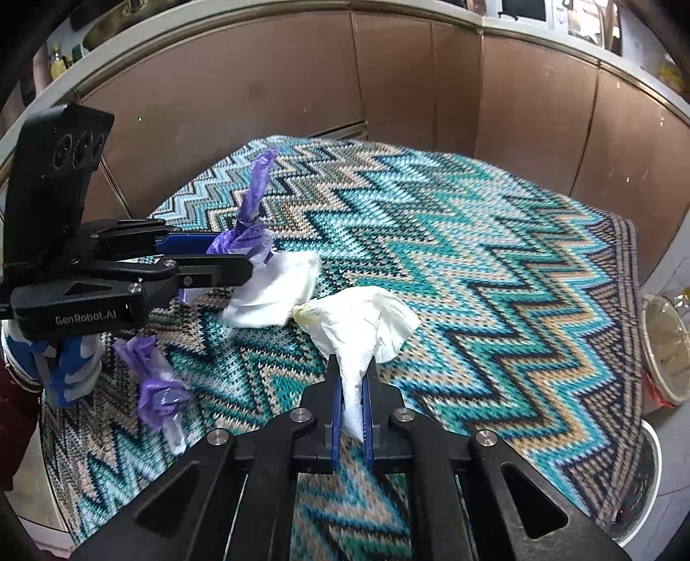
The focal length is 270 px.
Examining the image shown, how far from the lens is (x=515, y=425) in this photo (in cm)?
10.9

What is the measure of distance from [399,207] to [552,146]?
2.947 ft

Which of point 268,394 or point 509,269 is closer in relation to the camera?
point 268,394

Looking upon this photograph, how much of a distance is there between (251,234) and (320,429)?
0.111m

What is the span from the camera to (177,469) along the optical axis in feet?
0.159

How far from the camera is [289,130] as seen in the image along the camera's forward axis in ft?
1.541

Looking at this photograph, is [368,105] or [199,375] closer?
[199,375]

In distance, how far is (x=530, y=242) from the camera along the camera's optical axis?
0.615 feet

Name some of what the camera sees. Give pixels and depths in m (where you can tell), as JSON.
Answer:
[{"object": "purple bag", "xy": [254, 203], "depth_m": 0.133}, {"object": "white tissue", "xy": [276, 289], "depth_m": 0.162}, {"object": "loose purple scrap", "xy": [160, 388], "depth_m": 0.113}, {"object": "round bowl", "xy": [664, 345]}]

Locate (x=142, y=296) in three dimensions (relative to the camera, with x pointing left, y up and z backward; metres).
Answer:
(0.086, -0.001, -0.085)

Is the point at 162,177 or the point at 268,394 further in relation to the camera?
the point at 162,177

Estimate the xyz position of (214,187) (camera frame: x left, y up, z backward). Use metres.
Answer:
(0.192, 0.150, -0.316)

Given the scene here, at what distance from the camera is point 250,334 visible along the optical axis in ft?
0.542

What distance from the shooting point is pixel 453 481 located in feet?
0.165

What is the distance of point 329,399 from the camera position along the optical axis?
90 mm

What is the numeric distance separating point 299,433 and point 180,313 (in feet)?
0.551

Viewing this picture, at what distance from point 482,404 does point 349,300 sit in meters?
0.090

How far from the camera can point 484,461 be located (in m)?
0.055
